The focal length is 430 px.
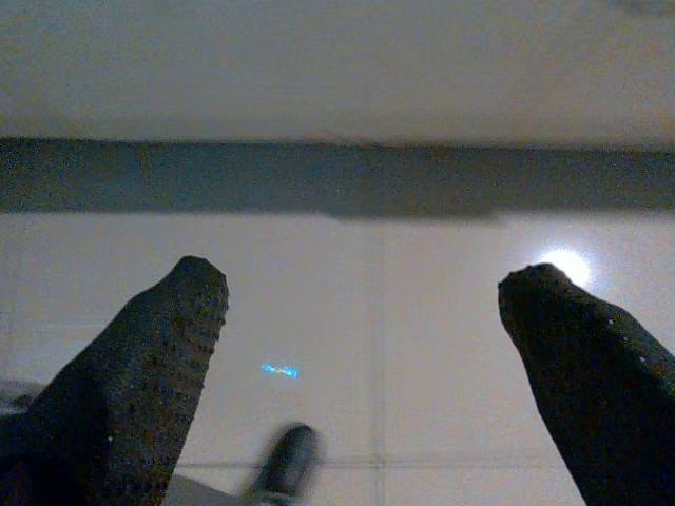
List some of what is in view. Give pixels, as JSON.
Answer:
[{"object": "dark toe-kick strip", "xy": [338, 173]}]

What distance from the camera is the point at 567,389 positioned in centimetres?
7.7

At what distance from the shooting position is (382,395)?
610 millimetres

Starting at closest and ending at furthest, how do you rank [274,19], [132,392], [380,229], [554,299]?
[132,392]
[554,299]
[274,19]
[380,229]

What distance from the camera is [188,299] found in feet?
0.267

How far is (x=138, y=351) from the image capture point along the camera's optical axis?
6.5 cm

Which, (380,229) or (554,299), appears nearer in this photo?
(554,299)

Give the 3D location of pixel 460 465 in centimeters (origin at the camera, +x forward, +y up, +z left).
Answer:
(60.0, -30.9, -17.4)

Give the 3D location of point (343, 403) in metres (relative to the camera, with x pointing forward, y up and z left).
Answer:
(0.605, -0.221, -0.007)

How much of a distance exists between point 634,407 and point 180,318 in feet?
0.244

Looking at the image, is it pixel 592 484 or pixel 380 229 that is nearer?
pixel 592 484

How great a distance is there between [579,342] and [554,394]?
0.046 feet

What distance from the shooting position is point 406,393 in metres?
0.613

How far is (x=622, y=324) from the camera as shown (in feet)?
0.231

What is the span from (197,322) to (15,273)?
71.0 cm

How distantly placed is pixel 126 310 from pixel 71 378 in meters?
0.015

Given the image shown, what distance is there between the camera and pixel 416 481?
59.3cm

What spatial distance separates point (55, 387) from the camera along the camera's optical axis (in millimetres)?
60
